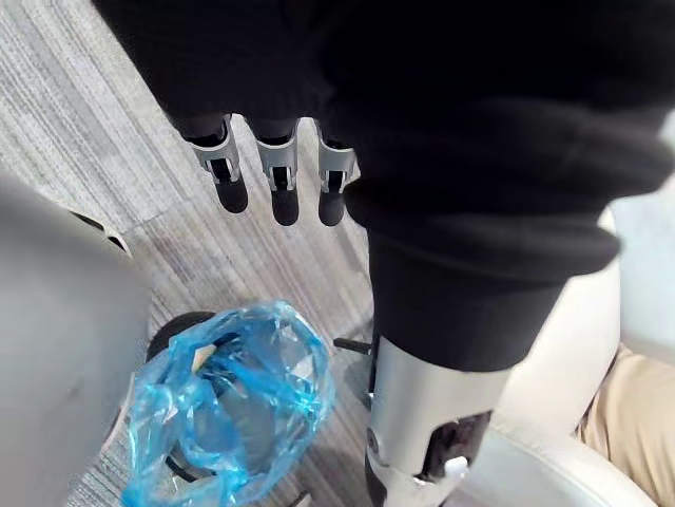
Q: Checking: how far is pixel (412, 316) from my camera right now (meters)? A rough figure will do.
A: 0.07m
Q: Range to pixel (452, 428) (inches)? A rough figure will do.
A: 3in
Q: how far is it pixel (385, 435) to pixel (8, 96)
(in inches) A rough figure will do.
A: 26in
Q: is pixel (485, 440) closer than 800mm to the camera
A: yep
